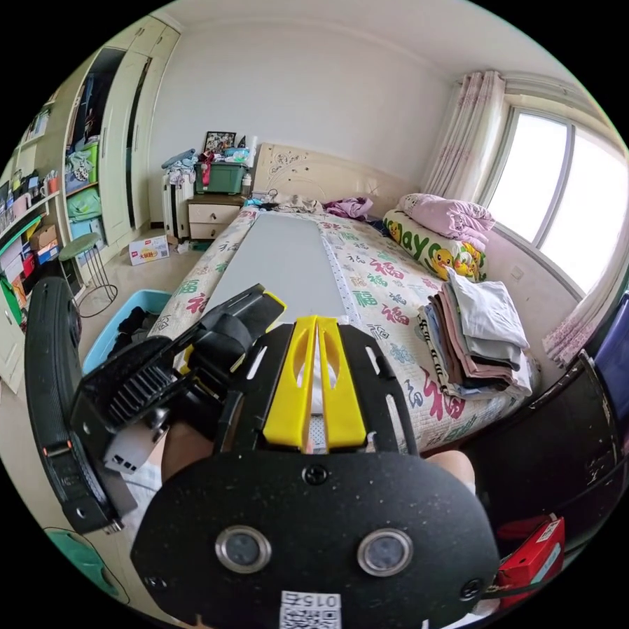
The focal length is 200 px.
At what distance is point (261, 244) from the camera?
1.01 metres

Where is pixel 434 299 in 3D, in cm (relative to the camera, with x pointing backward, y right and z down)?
(-74.7, 50.8, -6.8)

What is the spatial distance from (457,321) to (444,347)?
0.348 ft

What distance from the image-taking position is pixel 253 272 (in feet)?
2.54

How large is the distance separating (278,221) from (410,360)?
4.364ft

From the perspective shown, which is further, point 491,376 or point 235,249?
point 235,249

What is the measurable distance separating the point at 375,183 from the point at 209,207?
1946mm

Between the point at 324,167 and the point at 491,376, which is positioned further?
the point at 324,167

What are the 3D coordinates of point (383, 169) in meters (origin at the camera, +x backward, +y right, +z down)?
(-2.045, 0.859, -1.854)

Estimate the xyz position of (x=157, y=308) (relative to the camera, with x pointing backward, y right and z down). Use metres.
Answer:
(-0.911, -0.876, -0.042)

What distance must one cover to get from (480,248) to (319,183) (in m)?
1.83

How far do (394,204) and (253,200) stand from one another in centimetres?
178.6

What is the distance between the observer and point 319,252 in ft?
3.54

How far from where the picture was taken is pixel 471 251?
3.913 feet

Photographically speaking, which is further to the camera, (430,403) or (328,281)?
(328,281)

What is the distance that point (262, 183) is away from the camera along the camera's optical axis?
1.96 metres

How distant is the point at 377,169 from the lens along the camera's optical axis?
203.9 centimetres

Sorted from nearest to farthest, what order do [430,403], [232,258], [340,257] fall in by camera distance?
[430,403] → [232,258] → [340,257]

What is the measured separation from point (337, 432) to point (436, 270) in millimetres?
1592

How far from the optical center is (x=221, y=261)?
2.722 ft

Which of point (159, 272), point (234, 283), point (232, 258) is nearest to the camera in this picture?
point (234, 283)

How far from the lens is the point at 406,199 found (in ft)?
5.22

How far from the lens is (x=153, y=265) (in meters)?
1.52
